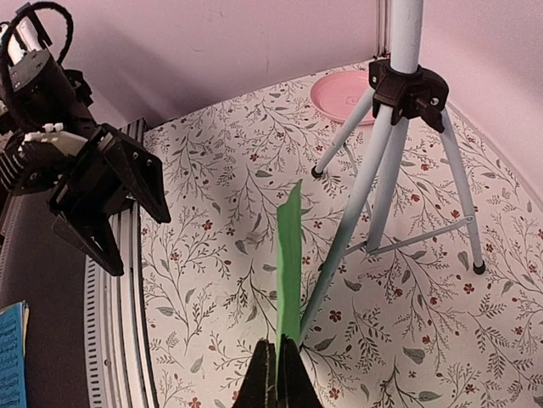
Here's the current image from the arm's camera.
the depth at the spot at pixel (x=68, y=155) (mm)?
about 194mm
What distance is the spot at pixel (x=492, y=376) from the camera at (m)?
about 0.258m
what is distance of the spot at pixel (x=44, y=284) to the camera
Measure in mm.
about 469mm
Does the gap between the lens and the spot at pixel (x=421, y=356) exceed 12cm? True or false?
true
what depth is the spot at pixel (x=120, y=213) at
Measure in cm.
about 54.1cm
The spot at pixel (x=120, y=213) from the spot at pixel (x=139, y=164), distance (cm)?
about 36.7cm
